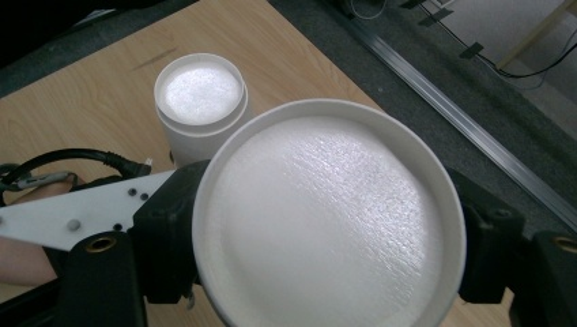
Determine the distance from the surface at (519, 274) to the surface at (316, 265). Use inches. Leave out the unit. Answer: 2
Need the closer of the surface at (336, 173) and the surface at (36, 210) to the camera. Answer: surface at (336, 173)
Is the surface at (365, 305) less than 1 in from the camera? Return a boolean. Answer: False
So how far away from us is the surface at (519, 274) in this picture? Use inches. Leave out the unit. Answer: 3
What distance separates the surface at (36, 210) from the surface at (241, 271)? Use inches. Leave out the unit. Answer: 6
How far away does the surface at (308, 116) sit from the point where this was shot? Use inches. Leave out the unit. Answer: 3
